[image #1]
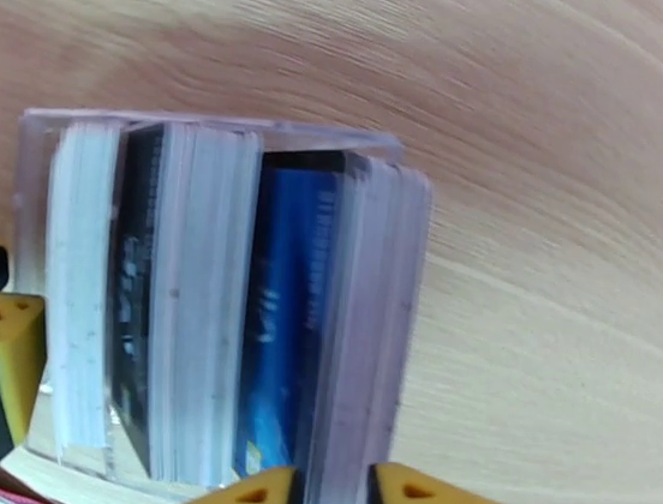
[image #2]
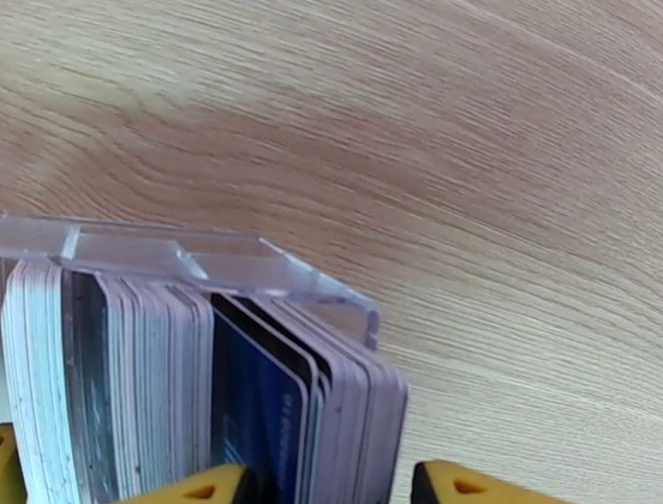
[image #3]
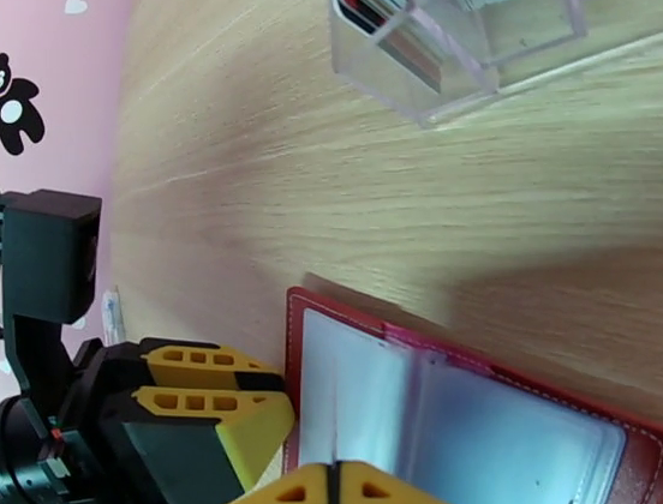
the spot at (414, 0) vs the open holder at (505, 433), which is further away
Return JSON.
{"value": "open holder at (505, 433)"}
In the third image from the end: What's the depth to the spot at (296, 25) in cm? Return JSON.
{"value_cm": 16.3}
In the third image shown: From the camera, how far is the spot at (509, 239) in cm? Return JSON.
{"value_cm": 12.8}
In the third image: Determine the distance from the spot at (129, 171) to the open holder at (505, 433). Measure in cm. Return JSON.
{"value_cm": 47.7}
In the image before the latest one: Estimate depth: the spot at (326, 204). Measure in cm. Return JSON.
{"value_cm": 15.4}
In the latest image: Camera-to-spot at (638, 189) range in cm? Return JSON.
{"value_cm": 9.6}
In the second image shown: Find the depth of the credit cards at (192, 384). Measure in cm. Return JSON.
{"value_cm": 9.2}
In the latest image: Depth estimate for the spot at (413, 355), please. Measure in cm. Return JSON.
{"value_cm": 15.3}
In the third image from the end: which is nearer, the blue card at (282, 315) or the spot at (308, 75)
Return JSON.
{"value": "blue card at (282, 315)"}
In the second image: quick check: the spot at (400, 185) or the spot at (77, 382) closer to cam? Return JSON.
{"value": "spot at (77, 382)"}
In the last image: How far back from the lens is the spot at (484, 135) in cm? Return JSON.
{"value_cm": 13.3}
